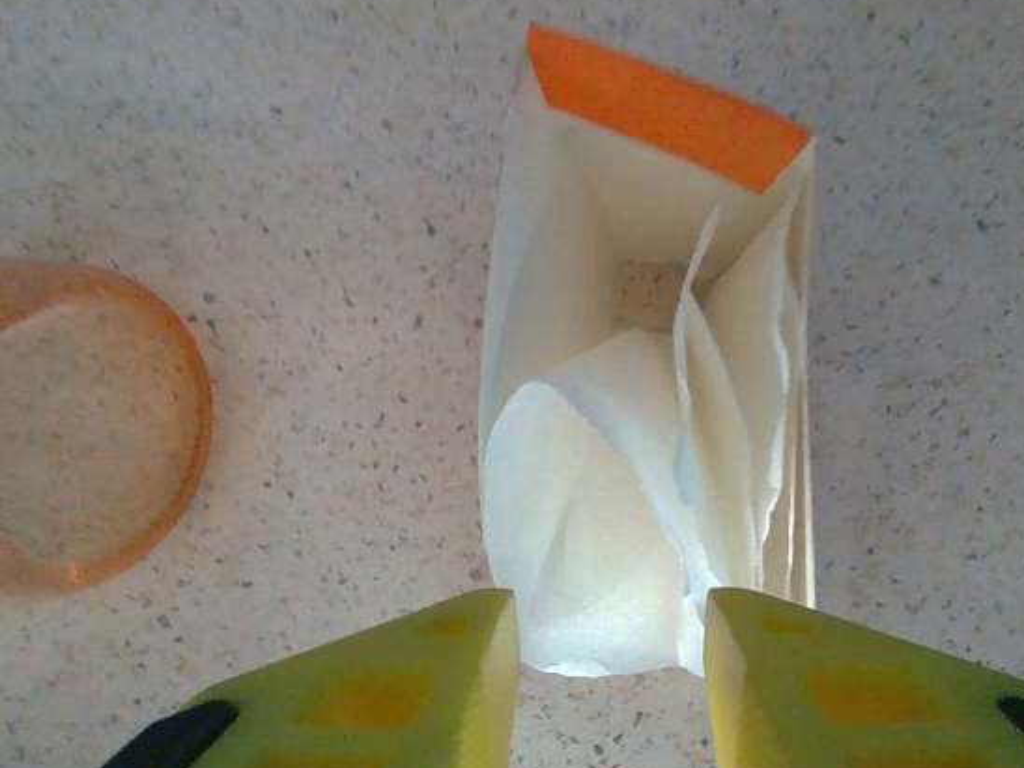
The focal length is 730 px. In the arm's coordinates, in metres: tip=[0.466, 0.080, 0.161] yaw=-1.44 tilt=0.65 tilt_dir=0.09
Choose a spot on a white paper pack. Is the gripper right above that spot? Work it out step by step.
White paper pack: at (645, 462)
Going straight down, the gripper lands at: (598, 546)
Error right in the picture ≈ 0.008 m
Error up in the picture ≈ 0.022 m
Picture right, in the arm's axes = (cos(yaw), sin(yaw)) = (cos(-1.44), sin(-1.44)) = (0.130, -0.991)
Picture up, in the arm's axes = (-sin(yaw), cos(yaw)) = (0.991, 0.130)
Move = error right × picture right + error up × picture up = 0.008 × (0.130, -0.991) + 0.022 × (0.991, 0.130) = (0.023, -0.005) m
Goal = tip + move = (0.466, 0.080) + (0.023, -0.005) = (0.489, 0.075) m
Distance to move = √(0.023² + (-0.005)²) = 0.024 m
Lined up (within 0.02 m)? 0.024 ≥ 0.02, so no
